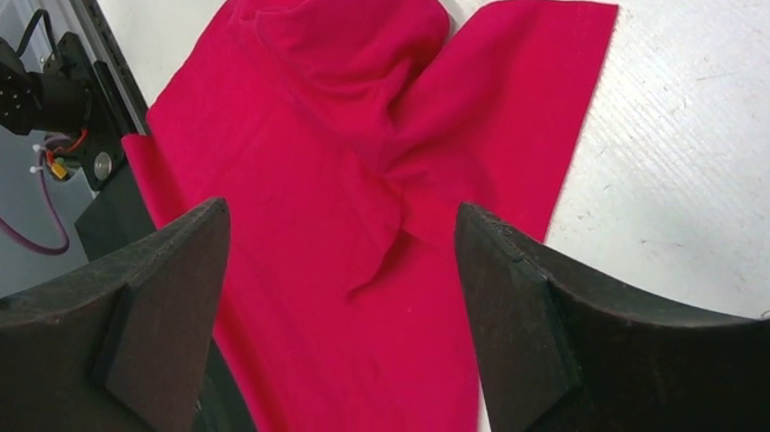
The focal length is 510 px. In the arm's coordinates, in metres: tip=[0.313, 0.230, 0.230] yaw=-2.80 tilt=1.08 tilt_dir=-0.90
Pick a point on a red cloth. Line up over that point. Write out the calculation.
Red cloth: at (334, 120)
Where the gripper would land: (515, 211)
Gap right in the picture ≈ -0.091 m
Gap up in the picture ≈ 0.057 m
Picture right, in the arm's axes = (cos(yaw), sin(yaw)) = (cos(-2.80), sin(-2.80)) = (-0.942, -0.335)
Picture up, in the arm's axes = (-sin(yaw), cos(yaw)) = (0.335, -0.942)
Move = gap right * picture right + gap up * picture up = -0.091 * (-0.942, -0.335) + 0.057 * (0.335, -0.942) = (0.105, -0.023) m
New position = tip + move = (0.313, 0.230) + (0.105, -0.023) = (0.418, 0.207) m
Length of the move = sqrt(0.105^2 + (-0.023)^2) = 0.107 m
Lined up to begin with (within 0.02 m)? 0.107 >= 0.02, so no
